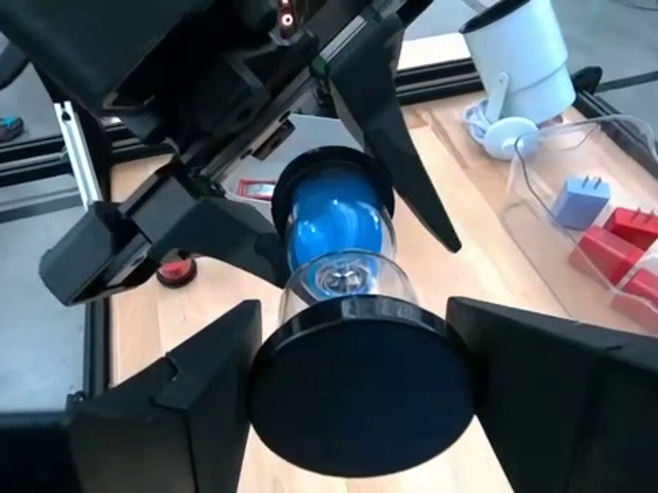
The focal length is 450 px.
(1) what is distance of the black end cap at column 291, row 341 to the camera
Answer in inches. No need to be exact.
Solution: 3 inches
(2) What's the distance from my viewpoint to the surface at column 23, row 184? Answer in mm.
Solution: 611 millimetres
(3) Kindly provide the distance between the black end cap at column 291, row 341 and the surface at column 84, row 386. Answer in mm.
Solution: 432 millimetres
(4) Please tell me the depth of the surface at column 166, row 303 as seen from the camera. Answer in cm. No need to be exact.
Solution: 49 centimetres
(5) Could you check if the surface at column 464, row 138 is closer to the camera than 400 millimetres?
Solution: no
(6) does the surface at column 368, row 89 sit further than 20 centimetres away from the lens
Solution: no
